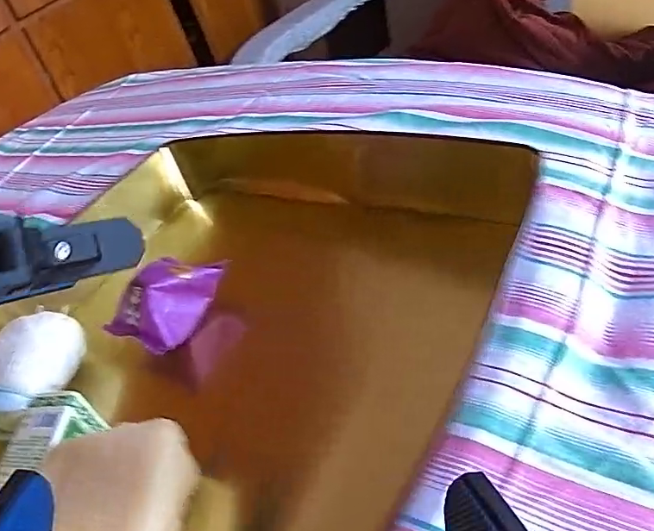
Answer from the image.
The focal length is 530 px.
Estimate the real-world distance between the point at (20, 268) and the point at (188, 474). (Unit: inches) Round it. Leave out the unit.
5
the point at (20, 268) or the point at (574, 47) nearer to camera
point at (20, 268)
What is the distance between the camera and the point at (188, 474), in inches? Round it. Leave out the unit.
7
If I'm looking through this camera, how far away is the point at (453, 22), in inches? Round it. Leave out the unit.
29
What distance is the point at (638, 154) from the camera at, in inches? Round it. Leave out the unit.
12
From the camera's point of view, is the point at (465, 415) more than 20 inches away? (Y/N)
N.
